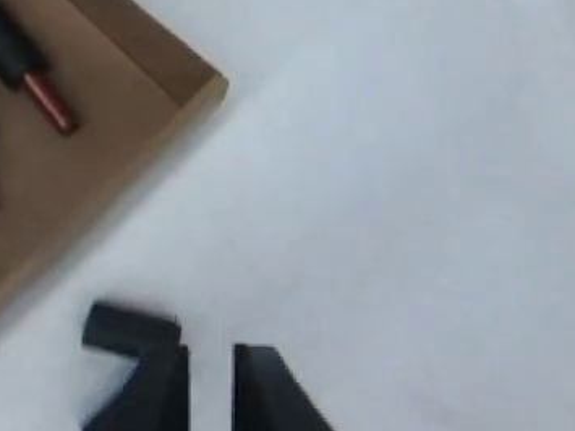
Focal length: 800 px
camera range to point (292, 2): 32.1 cm
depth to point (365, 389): 31.6 cm
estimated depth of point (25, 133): 28.3 cm
